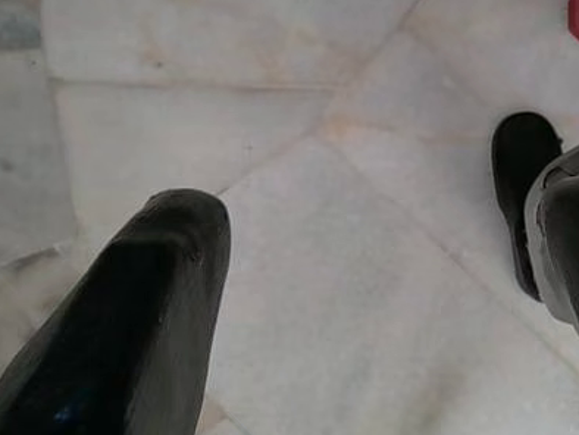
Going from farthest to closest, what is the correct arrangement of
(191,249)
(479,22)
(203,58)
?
(203,58)
(479,22)
(191,249)

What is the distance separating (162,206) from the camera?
0.089 meters

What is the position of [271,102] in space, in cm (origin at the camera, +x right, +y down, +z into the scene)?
(-2.0, -12.9, 66.4)

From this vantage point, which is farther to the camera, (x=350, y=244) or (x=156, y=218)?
(x=350, y=244)

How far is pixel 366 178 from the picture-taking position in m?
0.650

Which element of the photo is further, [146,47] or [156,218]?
[146,47]

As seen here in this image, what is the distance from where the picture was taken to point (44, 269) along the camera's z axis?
2.517 feet

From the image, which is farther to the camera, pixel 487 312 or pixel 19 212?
pixel 19 212

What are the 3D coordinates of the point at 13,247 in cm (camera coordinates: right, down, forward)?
(-33.8, 3.6, 77.6)

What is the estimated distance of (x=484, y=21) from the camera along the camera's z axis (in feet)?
1.967

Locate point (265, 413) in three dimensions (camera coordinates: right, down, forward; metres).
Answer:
(-0.027, 0.228, 0.716)

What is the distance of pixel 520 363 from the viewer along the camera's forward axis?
0.632 metres

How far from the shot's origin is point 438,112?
62.2 cm

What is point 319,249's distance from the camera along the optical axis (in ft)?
2.210

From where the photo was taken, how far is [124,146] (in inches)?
28.14

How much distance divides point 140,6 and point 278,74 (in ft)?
0.593

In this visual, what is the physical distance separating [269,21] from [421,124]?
20.3 centimetres

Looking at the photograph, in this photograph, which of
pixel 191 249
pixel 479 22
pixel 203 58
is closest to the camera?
pixel 191 249

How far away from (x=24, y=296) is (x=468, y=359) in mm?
543

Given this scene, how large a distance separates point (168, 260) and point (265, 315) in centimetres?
63.6

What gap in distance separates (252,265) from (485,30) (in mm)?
367

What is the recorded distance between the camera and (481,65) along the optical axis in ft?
1.988

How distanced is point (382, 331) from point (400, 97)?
25.9 cm
